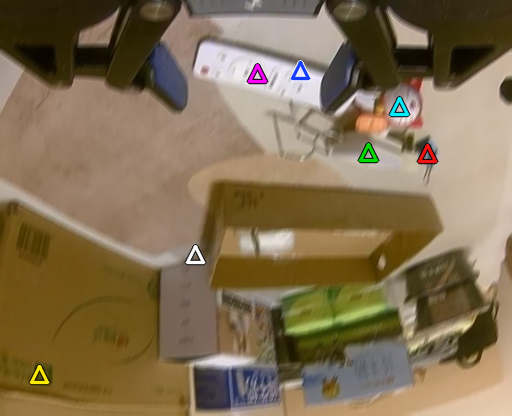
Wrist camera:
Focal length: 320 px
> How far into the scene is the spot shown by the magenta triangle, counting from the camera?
about 26.1cm
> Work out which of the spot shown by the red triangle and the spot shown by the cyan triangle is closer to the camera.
the spot shown by the cyan triangle
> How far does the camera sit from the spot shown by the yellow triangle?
about 32.5cm
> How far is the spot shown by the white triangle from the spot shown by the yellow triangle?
about 33.2cm
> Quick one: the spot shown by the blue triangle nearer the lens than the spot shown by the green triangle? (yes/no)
yes
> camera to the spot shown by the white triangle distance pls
about 56.6cm
